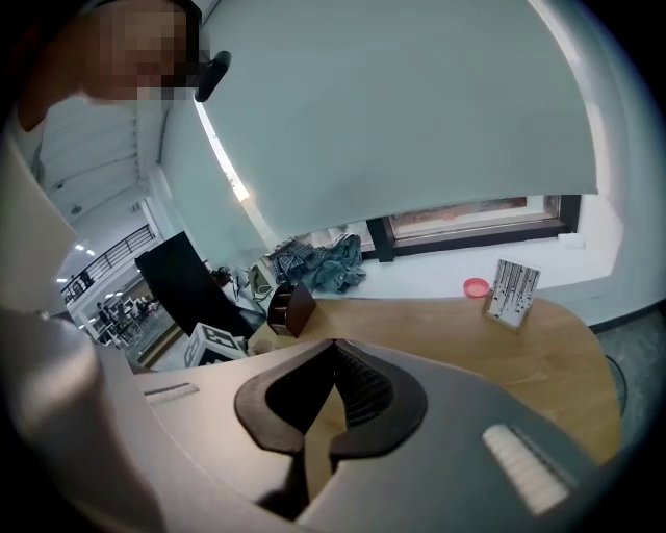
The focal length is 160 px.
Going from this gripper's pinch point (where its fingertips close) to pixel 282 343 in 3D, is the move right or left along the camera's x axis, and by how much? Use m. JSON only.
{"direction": "left", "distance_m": 0.167}

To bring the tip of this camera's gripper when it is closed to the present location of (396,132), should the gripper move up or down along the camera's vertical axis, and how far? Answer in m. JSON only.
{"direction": "up", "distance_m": 0.488}

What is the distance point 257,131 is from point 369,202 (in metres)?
0.700

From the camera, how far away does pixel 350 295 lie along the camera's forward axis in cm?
65.8

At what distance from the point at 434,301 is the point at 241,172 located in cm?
118.6

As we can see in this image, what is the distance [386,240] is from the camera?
0.688 meters

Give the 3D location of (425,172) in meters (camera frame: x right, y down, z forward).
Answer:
(0.307, -0.304, 0.444)

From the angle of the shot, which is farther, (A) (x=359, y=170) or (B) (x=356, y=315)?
(A) (x=359, y=170)

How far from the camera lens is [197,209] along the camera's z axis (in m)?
1.370

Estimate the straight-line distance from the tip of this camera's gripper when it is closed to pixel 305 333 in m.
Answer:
0.431

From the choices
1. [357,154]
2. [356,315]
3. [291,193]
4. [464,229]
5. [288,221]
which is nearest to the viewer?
[356,315]

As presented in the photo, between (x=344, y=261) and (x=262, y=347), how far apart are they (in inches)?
20.56

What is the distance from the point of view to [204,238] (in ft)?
5.464

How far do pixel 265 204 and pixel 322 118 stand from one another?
1.976ft

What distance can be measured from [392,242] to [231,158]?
1.114 m

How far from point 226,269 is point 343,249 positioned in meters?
1.757

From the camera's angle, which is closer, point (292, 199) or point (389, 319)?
point (389, 319)

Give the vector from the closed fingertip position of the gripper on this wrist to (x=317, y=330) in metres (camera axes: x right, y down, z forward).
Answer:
(-0.045, 0.166, 0.371)

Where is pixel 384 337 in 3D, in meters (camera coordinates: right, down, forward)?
(0.127, 0.190, 0.362)

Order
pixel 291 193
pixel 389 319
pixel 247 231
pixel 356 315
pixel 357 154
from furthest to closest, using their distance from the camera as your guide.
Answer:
pixel 247 231 > pixel 291 193 > pixel 357 154 > pixel 356 315 > pixel 389 319

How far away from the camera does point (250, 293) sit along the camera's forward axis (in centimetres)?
132.3

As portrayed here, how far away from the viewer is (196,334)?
17.3cm

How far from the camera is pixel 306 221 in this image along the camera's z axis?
84.4 cm

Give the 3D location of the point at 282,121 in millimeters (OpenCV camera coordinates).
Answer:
(-235, -645, 554)

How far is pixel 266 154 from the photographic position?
0.694 meters

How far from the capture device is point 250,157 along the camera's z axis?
74.7cm

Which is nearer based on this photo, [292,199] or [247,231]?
[292,199]
